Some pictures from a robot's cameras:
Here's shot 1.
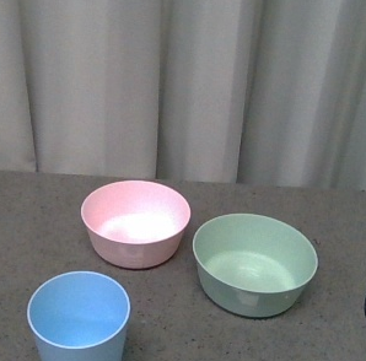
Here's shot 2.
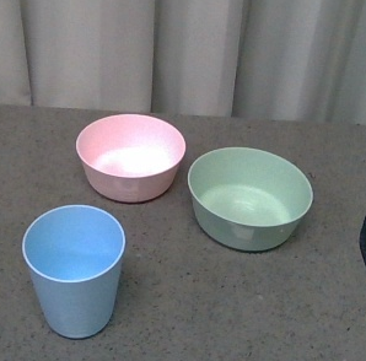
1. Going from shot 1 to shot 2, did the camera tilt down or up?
down
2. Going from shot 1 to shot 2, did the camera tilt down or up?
down
